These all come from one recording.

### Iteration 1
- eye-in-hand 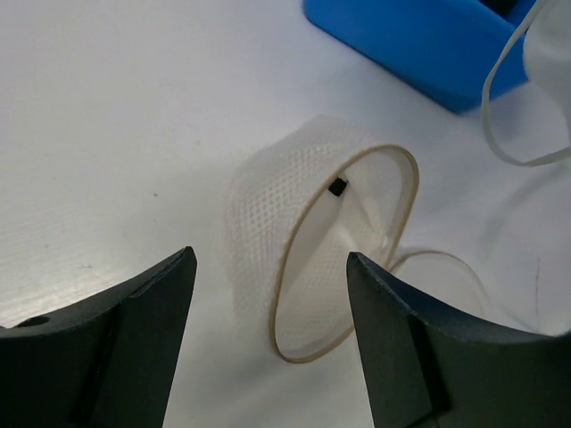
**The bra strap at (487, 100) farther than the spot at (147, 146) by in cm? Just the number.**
9.2

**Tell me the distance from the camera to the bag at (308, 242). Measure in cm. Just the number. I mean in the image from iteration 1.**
32.0

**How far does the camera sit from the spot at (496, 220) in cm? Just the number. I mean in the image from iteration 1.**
40.8


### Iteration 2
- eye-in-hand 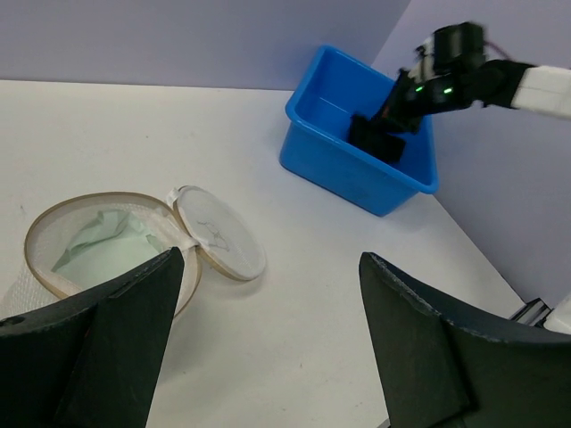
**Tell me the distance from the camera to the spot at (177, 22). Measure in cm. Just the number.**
63.0

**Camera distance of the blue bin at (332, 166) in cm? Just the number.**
63.9


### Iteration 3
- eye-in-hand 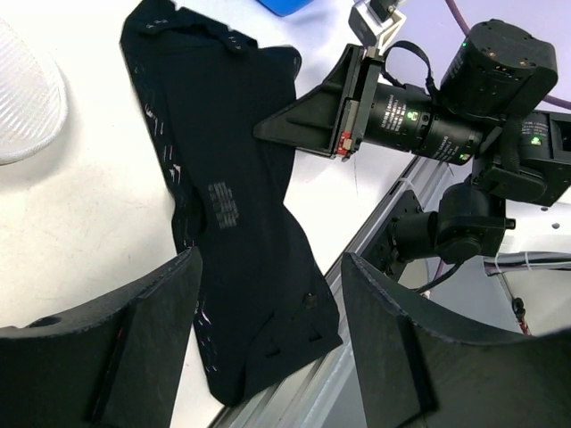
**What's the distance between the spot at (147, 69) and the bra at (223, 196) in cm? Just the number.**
12.9


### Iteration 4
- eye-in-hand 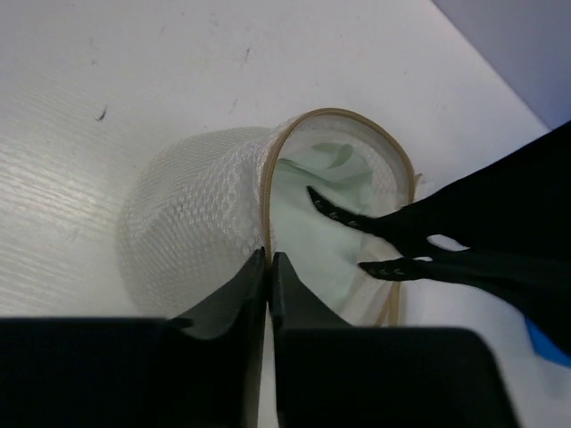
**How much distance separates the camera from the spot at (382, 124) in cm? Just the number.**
41.3

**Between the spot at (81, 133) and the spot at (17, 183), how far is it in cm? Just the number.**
5.2

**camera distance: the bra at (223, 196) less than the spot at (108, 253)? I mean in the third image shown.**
No


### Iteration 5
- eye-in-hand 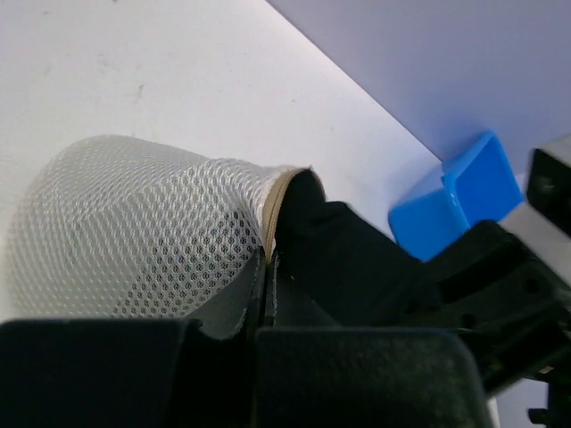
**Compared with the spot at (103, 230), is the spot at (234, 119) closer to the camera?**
No

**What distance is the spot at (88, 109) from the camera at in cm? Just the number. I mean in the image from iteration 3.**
26.7

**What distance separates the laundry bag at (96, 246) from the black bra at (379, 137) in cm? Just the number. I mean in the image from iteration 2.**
53.5


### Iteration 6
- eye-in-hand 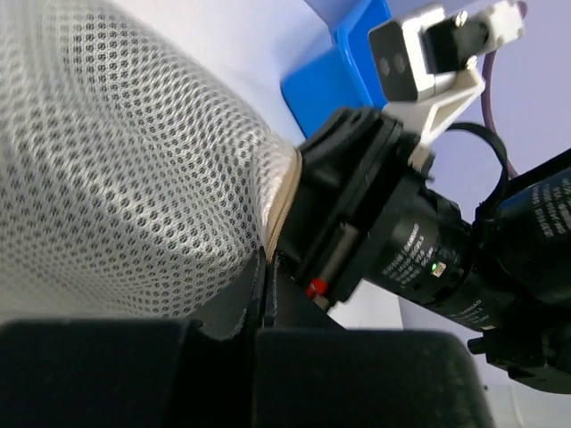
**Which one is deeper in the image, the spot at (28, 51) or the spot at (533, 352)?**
spot at (533, 352)

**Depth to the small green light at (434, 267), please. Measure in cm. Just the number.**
17.4

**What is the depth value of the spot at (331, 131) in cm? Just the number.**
18.2

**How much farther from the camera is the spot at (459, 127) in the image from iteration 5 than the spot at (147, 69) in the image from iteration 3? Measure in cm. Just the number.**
43.8

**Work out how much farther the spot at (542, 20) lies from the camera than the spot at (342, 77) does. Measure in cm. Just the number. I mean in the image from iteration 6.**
23.4

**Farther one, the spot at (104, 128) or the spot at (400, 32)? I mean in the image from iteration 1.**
spot at (400, 32)

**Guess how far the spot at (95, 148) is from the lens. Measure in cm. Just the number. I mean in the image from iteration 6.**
14.2

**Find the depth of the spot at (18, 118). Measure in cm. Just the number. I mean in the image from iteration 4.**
22.6

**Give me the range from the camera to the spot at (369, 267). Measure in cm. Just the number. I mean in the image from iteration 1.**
12.3

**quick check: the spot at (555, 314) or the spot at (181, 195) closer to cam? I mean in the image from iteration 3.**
spot at (181, 195)

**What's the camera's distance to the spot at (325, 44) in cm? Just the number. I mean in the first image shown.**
40.9

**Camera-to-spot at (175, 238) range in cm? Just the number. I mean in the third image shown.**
29.2

